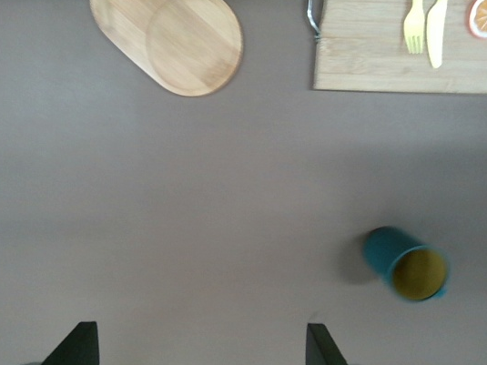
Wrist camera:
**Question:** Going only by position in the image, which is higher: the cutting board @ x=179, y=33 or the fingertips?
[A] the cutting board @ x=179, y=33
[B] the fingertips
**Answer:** A

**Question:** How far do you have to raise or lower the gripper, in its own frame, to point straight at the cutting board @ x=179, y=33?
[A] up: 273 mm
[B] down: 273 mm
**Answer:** A

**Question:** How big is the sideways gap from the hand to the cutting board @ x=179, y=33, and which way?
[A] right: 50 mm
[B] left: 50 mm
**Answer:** B

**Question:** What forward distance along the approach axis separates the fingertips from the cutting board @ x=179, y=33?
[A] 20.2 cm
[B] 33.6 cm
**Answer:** B

